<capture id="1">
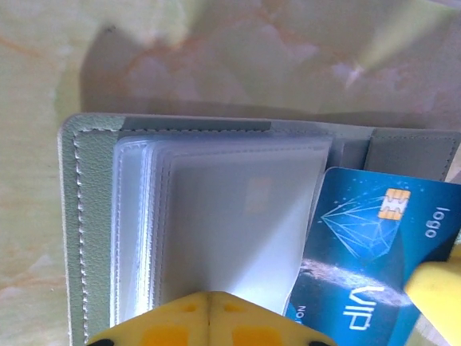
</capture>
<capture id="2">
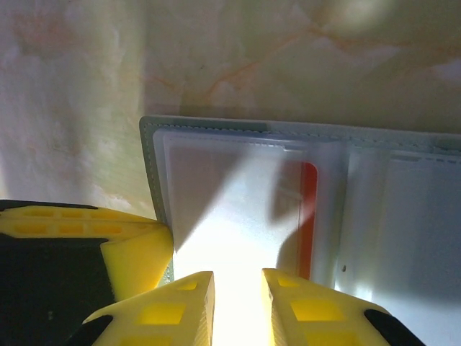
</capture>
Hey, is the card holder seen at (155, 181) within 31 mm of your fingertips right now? no
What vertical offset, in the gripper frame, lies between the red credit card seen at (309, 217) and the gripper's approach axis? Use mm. up 26
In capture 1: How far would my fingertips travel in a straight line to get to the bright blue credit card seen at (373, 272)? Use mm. 64
